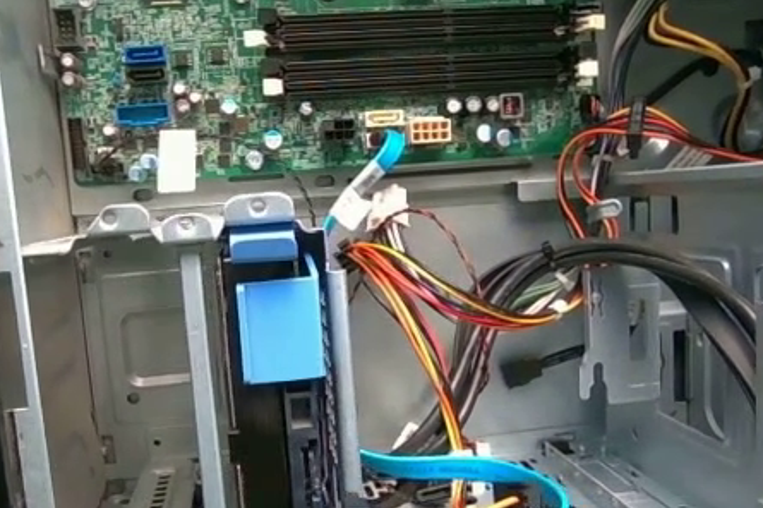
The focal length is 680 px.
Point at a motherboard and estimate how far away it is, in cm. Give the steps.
Location: (268, 14)
Opposite edges: (55, 23), (585, 23)
Apparent span = 585 - 55 = 530 px
Physical span ≈ 22.9 cm
Depth = focal length * physical span / apparent span = 680 * 22.9 / 530 = 29.4 cm
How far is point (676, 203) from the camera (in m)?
0.271
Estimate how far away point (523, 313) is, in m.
0.286
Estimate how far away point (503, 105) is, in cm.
30.8
